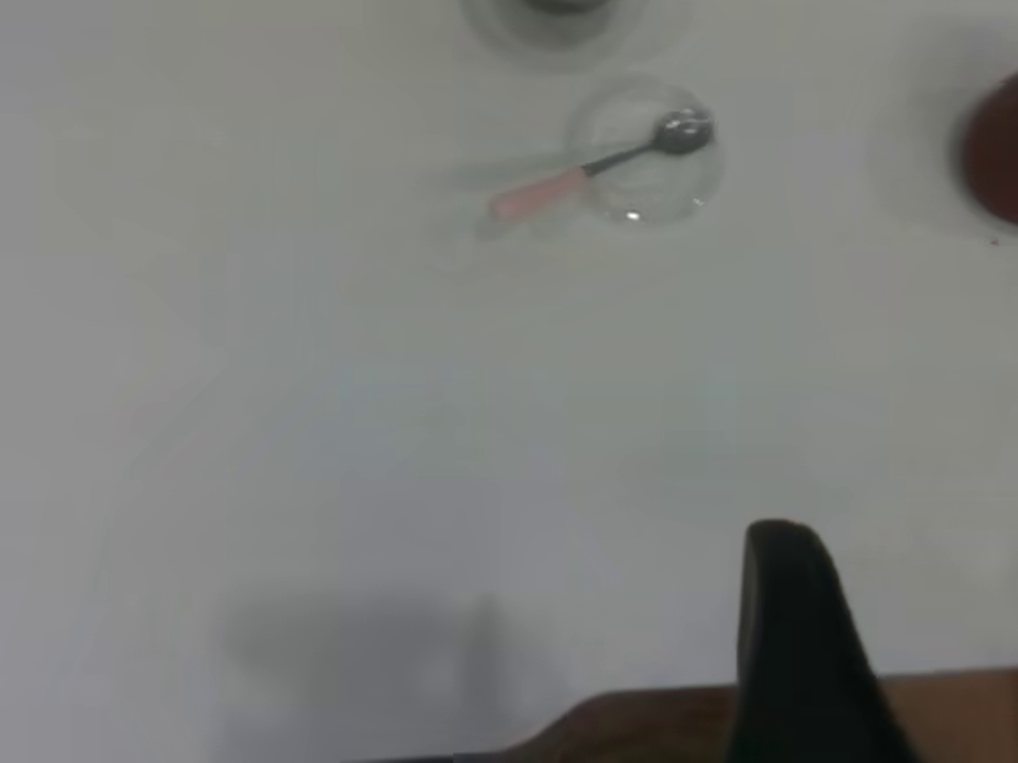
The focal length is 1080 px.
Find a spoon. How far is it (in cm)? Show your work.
Location: (686, 130)
Endpoints: (489, 207), (712, 120)
Span in the image = √((712 − 489)² + (207 − 120)²) = 239 px
True span ≈ 13.8 cm
Depth = focal length × true span ÷ span in the image = 1080 × 13.8 ÷ 239 = 62.4 cm
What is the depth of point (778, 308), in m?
0.610
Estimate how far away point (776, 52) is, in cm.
63.9
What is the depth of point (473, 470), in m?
0.574
